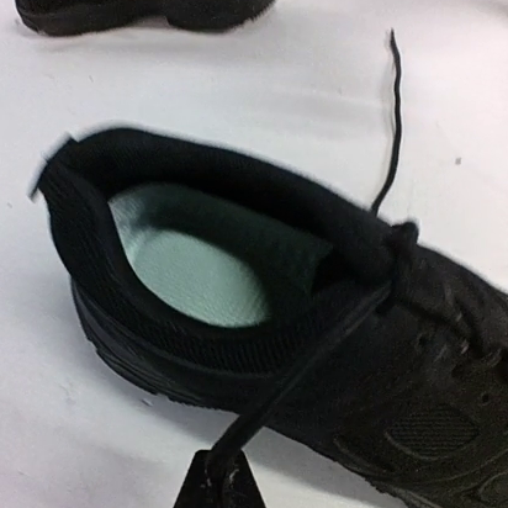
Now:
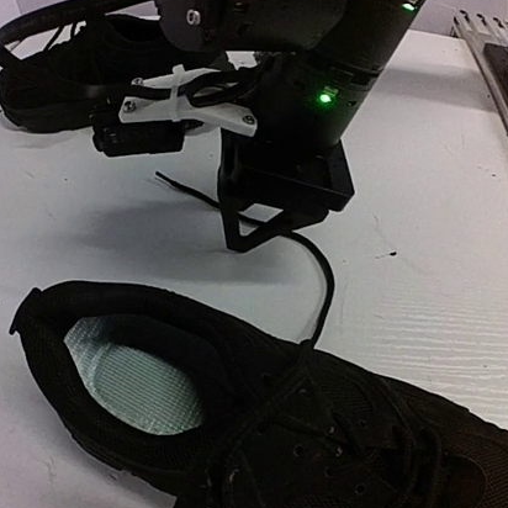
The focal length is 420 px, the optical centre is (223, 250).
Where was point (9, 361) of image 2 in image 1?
[23, 271]
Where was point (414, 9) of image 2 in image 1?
moved
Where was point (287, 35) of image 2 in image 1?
moved
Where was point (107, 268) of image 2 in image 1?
hidden
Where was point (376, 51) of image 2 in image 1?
moved
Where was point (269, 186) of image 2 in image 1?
moved
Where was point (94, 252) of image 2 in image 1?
hidden
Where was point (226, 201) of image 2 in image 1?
moved
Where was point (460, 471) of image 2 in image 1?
out of view
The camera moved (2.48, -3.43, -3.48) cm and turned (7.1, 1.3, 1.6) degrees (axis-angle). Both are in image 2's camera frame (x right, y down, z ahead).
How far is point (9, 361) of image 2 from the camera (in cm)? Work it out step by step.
Same point in image 1: (23, 271)
Lens distortion: too large to triangulate
Depth ~ 26.1 cm
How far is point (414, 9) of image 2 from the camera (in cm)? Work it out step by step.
Same point in image 1: it moved, so can't triangulate
Depth ~ 15.0 cm
